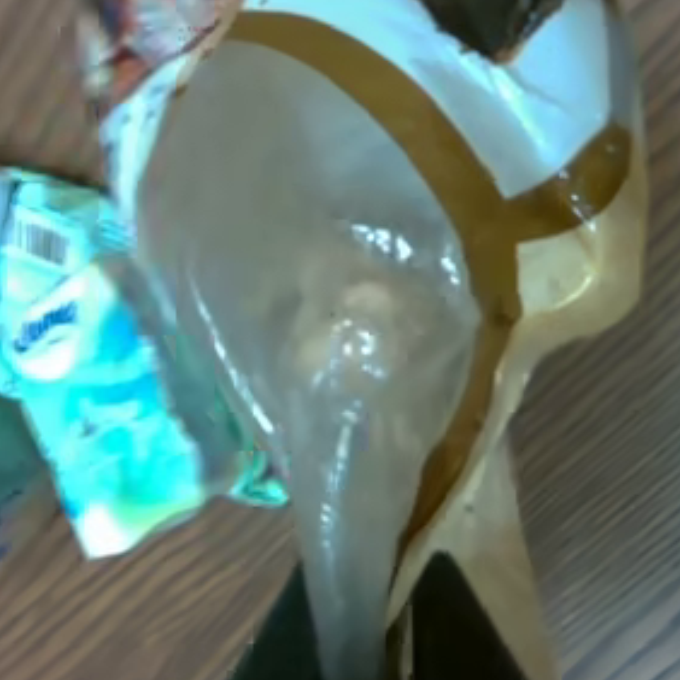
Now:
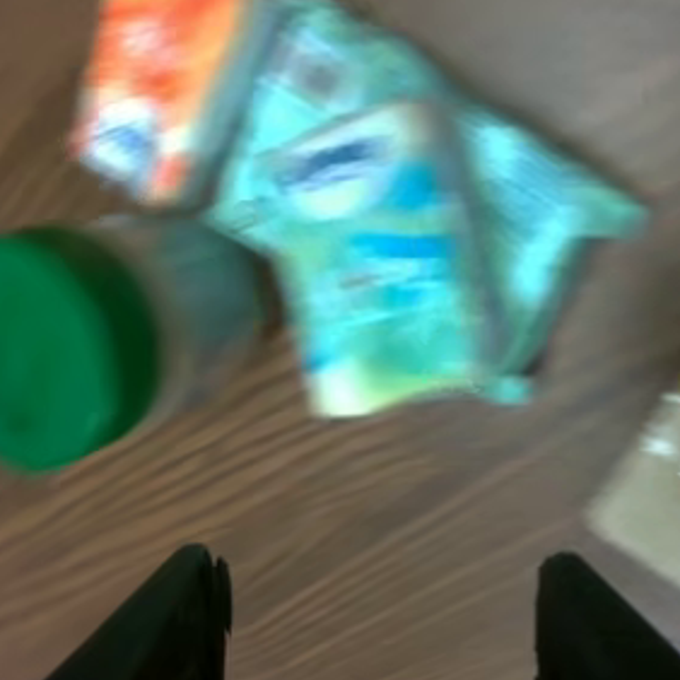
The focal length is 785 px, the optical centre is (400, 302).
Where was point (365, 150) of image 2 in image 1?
[69, 313]
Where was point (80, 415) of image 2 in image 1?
out of view
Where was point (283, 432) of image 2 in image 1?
[103, 571]
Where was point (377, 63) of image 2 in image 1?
[89, 224]
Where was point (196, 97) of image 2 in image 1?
out of view
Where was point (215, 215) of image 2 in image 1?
out of view
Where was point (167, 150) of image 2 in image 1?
out of view
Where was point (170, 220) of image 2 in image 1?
out of view
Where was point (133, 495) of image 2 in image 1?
out of view
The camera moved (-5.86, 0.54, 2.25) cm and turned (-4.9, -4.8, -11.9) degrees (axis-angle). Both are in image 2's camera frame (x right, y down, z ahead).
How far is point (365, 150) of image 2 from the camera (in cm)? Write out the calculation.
In image 1: (69, 313)
Lens distortion: small
Without the rotation = (69, 313) rotated by (4.9, 4.8, 11.9) degrees = (153, 187)
Disparity in x = 153 − 365 = -212 px
Pixels from centre = 153 − 400 = -247 px
Depth = (focal length × move right − pixels from centre × move ahead) ÷ disparity = (785 × (-5.86) − (-247) × 2.25) ÷ (-212) = (-4600.1 − (-555.75)) ÷ (-212) = -4044.35 ÷ (-212) = 19.1 cm
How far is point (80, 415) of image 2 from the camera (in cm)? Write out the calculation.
In image 1: out of view, so can't triangulate
Depth ≈ 20.3 cm
